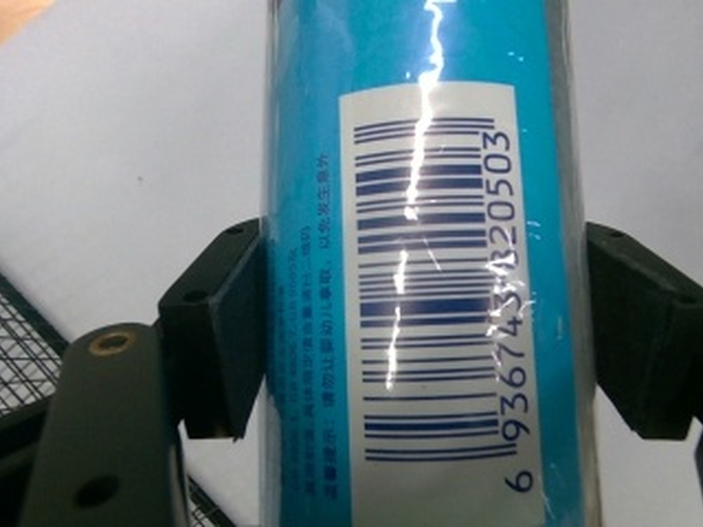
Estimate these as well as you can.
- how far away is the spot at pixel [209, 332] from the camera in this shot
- 7.3 cm
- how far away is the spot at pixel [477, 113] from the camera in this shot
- 6.6 cm
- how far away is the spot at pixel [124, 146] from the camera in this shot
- 29.3 cm
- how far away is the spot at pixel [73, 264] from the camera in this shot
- 27.8 cm
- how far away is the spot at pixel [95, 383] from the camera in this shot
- 6.5 cm
